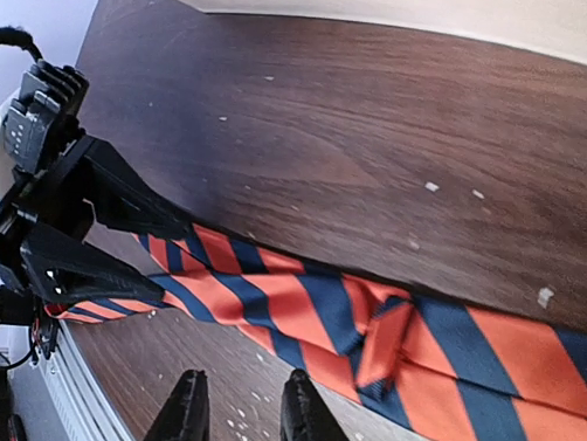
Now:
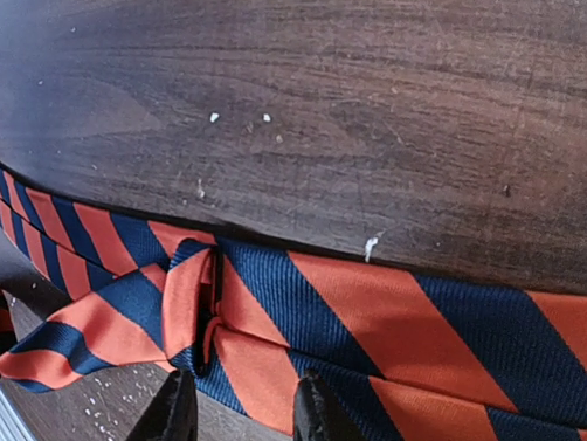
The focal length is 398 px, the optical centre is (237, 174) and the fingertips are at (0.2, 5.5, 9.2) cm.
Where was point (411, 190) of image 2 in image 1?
[578, 258]
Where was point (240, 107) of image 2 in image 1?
[455, 182]
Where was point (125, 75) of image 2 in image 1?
[339, 134]
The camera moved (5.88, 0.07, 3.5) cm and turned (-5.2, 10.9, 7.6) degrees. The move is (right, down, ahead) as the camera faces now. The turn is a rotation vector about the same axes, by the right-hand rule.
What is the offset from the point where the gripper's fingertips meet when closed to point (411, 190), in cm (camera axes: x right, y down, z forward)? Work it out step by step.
Match in image 1: (578, 258)
Lens distortion: too large to triangulate
Depth ~ 9.1 cm
Right of the camera ~ 4.2 cm
Down from the camera ~ 0.4 cm
Offset = (right, down, depth) - fingertips = (4.2, 0.4, 9.1) - (0.2, 5.5, 9.2) = (4.0, -5.1, -0.1) cm
Between the fingers? no
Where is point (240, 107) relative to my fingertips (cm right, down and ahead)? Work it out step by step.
Match in image 1: (455, 182)
Lens distortion: too large to triangulate
Depth ~ 12.6 cm
Right of the camera = (x - centre x) * depth / focal length = (240 - 237) * 12.6 / 398 = 0.1 cm
Down from the camera = (y - centre y) * depth / focal length = (107 - 174) * 12.6 / 398 = -2.1 cm
Offset = (right, down, depth) - fingertips = (0.1, -2.1, 12.6) - (0.2, 5.5, 9.2) = (-0.1, -7.6, 3.4) cm
Between the fingers? no
